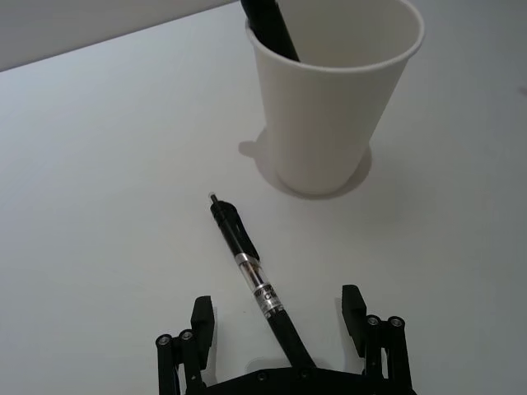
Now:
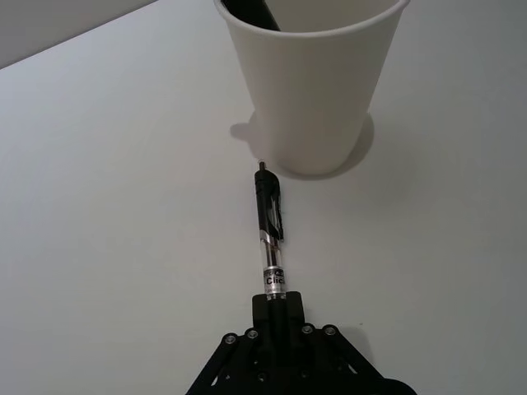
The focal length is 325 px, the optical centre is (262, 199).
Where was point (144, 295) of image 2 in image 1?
[140, 312]
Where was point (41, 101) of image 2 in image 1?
[51, 122]
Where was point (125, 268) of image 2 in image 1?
[123, 286]
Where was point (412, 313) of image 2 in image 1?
hidden
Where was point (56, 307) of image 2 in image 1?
[52, 319]
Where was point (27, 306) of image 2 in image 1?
[22, 317]
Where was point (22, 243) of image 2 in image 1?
[21, 255]
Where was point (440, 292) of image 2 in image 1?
[410, 322]
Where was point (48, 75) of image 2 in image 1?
[59, 98]
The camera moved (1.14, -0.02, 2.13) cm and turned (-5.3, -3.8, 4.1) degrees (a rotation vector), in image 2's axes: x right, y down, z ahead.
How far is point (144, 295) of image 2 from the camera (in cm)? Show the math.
Same point in image 1: (140, 312)
Lens distortion: small
With the camera's turn undone = (140, 312) rotated by (5.3, 3.8, -4.1) degrees = (174, 284)
Parallax in x = 174 - 144 = 30 px
Pixels from centre = 174 - 262 = -88 px
Depth = (focal length * move right - pixels from centre * move ahead) / parallax = (325 * 1.14 - (-88) * 2.13) / 30 = (370.5 - (-187.44)) / 30 = 557.94 / 30 = 18.6 cm
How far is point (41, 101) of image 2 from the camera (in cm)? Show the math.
Same point in image 1: (51, 122)
Lens distortion: small
With the camera's turn undone = (51, 122) rotated by (5.3, 3.8, -4.1) degrees = (70, 108)
Parallax in x = 70 - 41 = 29 px
Pixels from centre = 70 - 262 = -192 px
Depth = (focal length * move right - pixels from centre * move ahead) / parallax = (325 * 1.14 - (-192) * 2.13) / 29 = (370.5 - (-408.96)) / 29 = 779.46 / 29 = 26.9 cm
